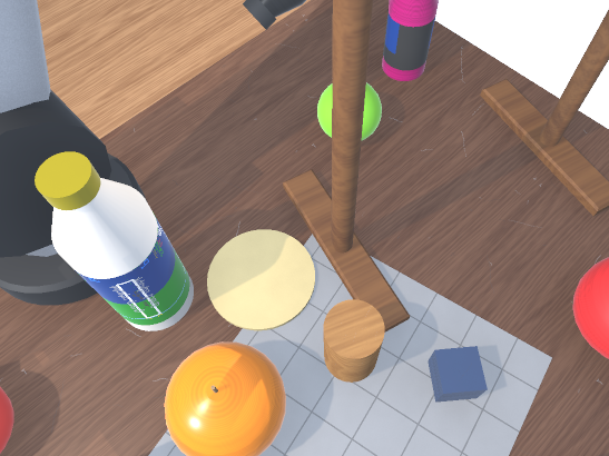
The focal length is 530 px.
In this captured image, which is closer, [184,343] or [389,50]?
[184,343]

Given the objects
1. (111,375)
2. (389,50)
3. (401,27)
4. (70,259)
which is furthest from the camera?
(389,50)

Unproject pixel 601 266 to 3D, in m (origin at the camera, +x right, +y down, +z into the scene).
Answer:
(0.214, 0.028, 0.378)

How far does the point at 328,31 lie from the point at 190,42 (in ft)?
4.656

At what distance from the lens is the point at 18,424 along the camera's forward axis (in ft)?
1.304

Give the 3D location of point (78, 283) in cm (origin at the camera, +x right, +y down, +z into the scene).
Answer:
(-17.5, 4.3, 41.7)

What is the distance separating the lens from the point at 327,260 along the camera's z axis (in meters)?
0.449

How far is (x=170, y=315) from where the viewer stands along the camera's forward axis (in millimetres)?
415

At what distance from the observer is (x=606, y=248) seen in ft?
1.462

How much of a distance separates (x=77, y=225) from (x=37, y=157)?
0.189 feet

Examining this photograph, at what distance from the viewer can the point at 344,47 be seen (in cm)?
24.8

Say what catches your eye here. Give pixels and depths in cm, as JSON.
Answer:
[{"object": "bottle", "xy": [115, 243], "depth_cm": 31.6}, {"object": "block", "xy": [457, 374], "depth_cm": 36.9}, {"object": "cylinder", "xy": [352, 339], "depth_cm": 34.7}]

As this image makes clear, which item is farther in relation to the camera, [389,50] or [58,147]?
[389,50]

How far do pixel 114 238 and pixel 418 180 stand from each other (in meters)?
0.280

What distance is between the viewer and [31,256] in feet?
1.395

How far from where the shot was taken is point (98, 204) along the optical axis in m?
0.302

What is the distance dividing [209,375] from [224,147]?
0.248m

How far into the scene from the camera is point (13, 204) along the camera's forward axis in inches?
13.20
